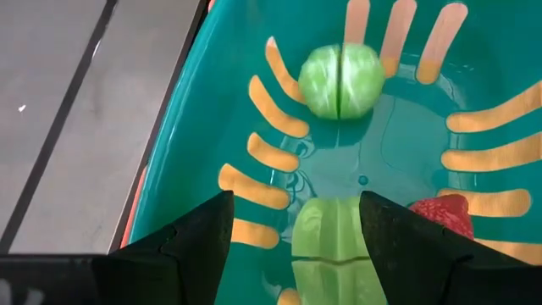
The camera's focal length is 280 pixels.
(1) Quick one: fingertip distance to the green toy cabbage located at [341, 91]?
Solution: 8.0 centimeters
